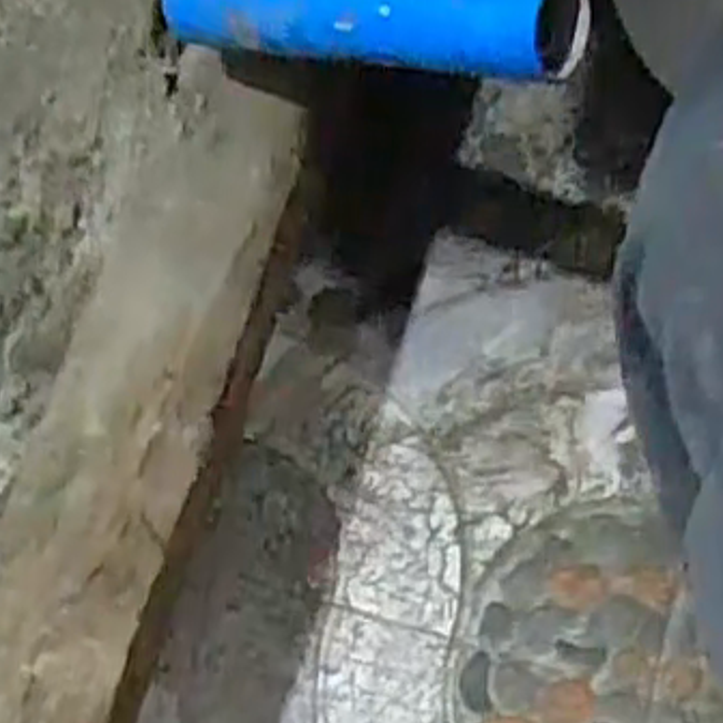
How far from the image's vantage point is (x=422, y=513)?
566 mm

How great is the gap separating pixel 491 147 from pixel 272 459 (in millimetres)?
186

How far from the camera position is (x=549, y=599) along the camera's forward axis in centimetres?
55.5

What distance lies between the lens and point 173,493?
1.428 ft

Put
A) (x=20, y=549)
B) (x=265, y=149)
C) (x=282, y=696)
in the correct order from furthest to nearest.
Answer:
(x=282, y=696), (x=265, y=149), (x=20, y=549)

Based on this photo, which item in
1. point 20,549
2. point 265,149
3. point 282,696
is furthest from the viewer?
point 282,696

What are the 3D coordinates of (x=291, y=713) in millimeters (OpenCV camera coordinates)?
(-30, 150, 536)

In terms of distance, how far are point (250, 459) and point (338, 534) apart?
0.171ft

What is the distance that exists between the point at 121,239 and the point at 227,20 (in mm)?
86

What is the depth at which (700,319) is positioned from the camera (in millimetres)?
232

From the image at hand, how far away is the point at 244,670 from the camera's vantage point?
0.542m

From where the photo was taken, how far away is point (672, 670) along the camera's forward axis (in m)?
0.546

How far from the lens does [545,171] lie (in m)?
0.596

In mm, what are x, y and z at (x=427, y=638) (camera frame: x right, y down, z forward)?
(28, 120, 548)

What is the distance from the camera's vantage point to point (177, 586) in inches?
21.88

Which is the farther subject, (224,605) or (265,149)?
(224,605)

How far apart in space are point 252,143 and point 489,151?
7.19 inches

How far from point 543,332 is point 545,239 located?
0.047 m

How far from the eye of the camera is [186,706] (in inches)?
21.00

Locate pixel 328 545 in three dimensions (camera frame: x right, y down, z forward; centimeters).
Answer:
(-1.5, 8.1, 56.3)

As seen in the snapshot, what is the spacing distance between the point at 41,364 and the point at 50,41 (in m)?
0.123

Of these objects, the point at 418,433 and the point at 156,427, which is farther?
the point at 418,433

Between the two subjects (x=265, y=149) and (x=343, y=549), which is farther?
(x=343, y=549)
